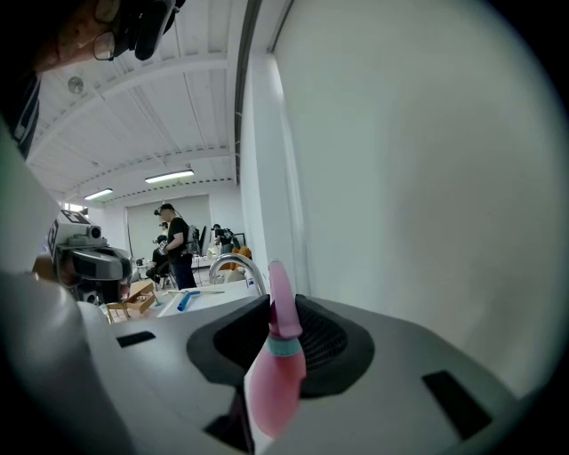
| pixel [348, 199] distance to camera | 327 mm. |
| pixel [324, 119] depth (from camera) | 342 mm. |
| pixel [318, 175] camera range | 436 mm. |
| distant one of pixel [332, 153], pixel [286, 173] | Pixel [286, 173]. |
